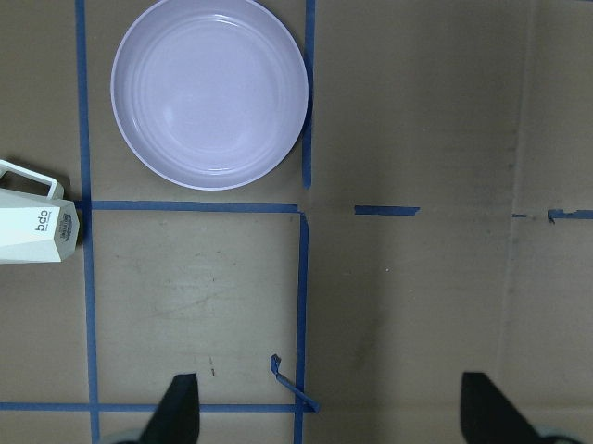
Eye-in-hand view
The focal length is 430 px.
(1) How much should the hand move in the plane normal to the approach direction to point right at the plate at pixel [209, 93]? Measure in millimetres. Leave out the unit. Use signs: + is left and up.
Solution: +108, +164
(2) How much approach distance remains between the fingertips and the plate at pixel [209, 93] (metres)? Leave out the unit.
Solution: 0.315
